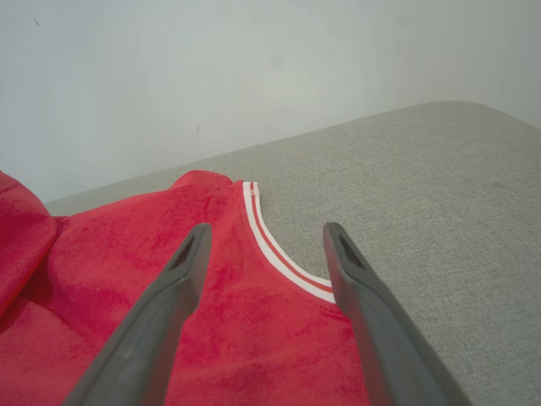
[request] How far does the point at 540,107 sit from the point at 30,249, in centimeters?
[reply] Approximately 81 centimeters.
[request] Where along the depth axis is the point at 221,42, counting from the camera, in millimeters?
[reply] Approximately 453 millimeters.
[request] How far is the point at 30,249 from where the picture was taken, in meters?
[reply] Approximately 0.21 meters.
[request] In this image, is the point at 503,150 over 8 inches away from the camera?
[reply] Yes.
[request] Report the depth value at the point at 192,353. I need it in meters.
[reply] Approximately 0.16 meters.
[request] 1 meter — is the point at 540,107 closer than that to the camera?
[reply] Yes.
